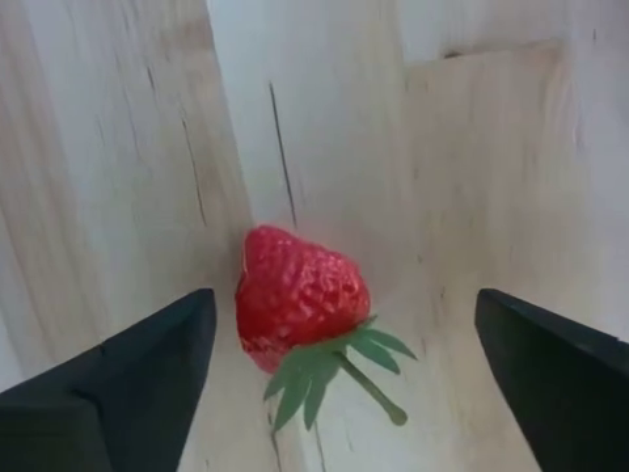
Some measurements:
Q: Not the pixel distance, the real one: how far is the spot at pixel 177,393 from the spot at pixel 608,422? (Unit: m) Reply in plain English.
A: The real-world distance between the spot at pixel 177,393 and the spot at pixel 608,422 is approximately 0.075 m.
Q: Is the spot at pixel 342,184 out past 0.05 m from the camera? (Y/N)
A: Y
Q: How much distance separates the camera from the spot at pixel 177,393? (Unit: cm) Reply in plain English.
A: The spot at pixel 177,393 lies at roughly 8.2 cm from the camera.
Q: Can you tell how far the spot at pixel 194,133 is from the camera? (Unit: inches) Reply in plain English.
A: The z-distance from the camera to the spot at pixel 194,133 is 4.3 in.
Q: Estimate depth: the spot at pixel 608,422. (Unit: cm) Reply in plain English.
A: The distance from the camera to the spot at pixel 608,422 is 6.7 cm.
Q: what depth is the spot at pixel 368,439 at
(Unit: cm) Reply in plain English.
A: The spot at pixel 368,439 appears at a camera distance of 12.4 cm.
